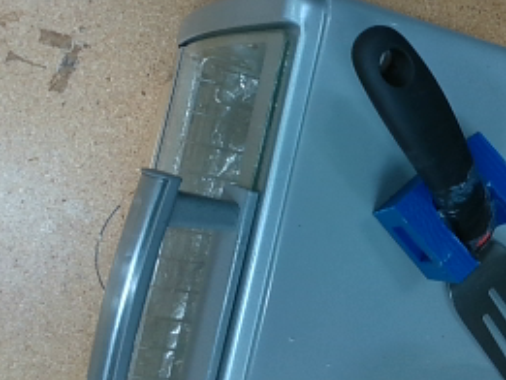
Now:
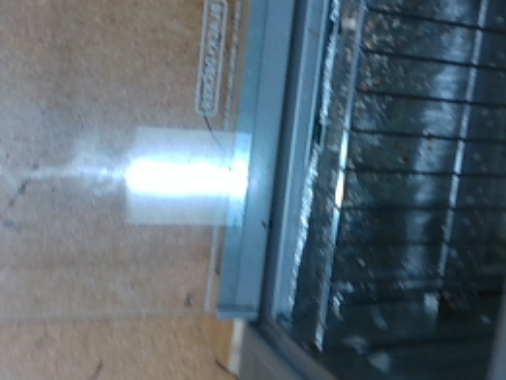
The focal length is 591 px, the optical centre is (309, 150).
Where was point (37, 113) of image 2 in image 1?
out of view
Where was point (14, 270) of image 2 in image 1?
out of view
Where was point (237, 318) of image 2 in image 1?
out of view
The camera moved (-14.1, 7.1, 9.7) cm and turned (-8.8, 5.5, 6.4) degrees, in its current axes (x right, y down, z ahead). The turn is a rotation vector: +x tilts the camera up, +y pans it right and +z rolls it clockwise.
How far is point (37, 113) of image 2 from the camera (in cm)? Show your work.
Same point in image 1: out of view, so can't triangulate
Depth by eye ≈ 33.1 cm
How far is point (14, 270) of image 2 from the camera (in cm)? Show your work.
Same point in image 1: out of view, so can't triangulate
Depth by eye ≈ 34.2 cm
